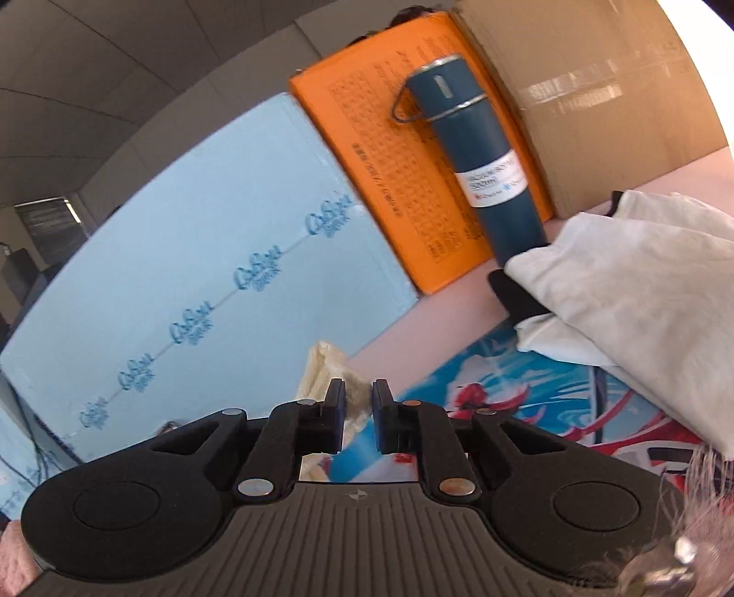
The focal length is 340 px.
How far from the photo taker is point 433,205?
0.353 m

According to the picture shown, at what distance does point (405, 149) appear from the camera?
328 mm

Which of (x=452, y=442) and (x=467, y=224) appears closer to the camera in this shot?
(x=452, y=442)

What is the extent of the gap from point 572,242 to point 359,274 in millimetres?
216

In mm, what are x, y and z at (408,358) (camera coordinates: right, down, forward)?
(50, 51, 320)

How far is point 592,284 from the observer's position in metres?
0.214

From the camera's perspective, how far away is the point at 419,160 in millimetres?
334

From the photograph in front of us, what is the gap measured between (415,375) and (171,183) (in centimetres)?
29.0

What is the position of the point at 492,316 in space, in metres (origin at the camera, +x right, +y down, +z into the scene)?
(0.126, 0.010, 0.297)

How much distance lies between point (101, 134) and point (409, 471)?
3952mm

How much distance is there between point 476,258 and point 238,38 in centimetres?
381.2

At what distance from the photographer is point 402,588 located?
0.114ft

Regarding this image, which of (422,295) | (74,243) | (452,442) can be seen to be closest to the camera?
(452,442)

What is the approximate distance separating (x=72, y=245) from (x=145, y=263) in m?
4.133

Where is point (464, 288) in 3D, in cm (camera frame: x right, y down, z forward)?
(11.9, -1.9, 36.4)

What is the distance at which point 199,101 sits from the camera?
123.17 inches

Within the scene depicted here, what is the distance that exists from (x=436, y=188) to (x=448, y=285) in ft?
0.369

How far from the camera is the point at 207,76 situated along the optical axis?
3.025 meters

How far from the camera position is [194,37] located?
2103 millimetres

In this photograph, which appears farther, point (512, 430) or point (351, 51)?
point (351, 51)

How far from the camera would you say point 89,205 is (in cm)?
325.7

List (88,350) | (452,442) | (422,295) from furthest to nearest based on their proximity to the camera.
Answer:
(422,295) > (88,350) > (452,442)

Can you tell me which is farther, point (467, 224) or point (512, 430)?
point (467, 224)
